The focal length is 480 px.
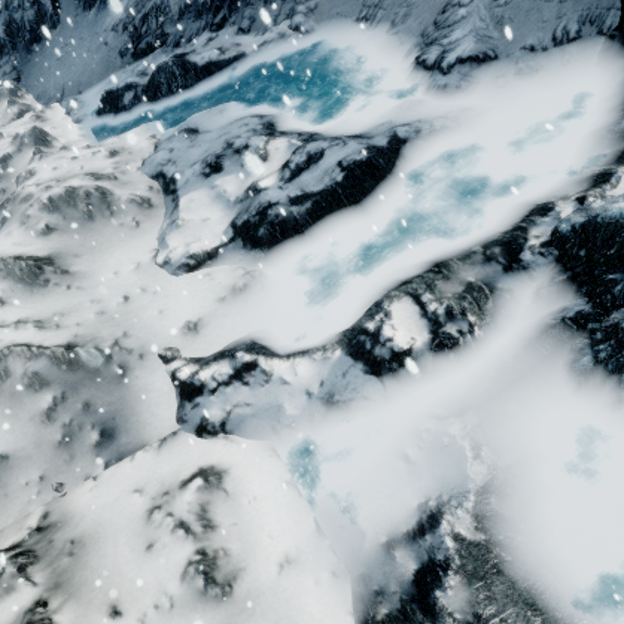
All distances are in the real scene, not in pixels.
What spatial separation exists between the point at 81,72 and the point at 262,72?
6875 mm

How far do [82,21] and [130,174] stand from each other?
962cm

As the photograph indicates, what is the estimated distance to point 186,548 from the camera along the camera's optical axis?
4047 millimetres

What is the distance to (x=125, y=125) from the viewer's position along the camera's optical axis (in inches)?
454

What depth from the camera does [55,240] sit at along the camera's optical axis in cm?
781

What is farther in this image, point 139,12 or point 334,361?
point 139,12

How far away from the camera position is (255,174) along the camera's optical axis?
25.1 feet

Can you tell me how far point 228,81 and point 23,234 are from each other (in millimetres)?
5592

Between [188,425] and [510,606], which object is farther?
[188,425]

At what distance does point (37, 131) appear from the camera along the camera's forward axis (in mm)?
10775

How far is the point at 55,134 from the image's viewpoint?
38.6ft

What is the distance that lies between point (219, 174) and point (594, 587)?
718 centimetres

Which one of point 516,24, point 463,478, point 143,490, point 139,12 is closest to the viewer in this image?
point 463,478

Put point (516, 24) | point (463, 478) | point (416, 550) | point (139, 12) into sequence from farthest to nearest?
point (139, 12) > point (516, 24) > point (463, 478) > point (416, 550)

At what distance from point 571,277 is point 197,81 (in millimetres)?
9086

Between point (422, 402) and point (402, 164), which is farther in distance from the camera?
point (402, 164)

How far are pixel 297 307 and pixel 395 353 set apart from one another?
1.71m

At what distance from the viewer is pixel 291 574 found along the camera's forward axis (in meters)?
4.05

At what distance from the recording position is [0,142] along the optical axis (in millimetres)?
11149

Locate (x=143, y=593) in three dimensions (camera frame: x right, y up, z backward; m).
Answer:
(-1.48, -2.48, -3.85)

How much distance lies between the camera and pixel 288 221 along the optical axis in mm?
6720

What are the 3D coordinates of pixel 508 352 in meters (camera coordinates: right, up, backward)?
(1.87, -0.42, -4.89)

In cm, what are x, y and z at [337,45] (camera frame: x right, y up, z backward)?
(40, 505, -970)
